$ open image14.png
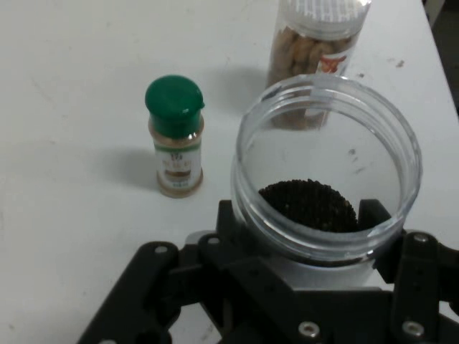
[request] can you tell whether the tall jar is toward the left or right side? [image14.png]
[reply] right
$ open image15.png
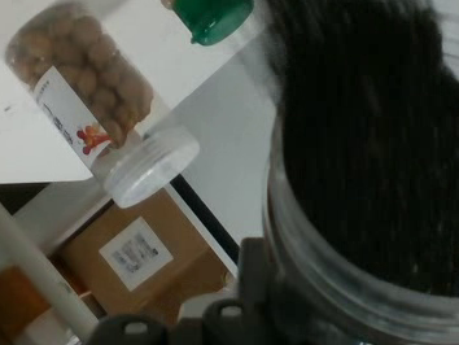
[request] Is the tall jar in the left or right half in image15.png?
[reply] left
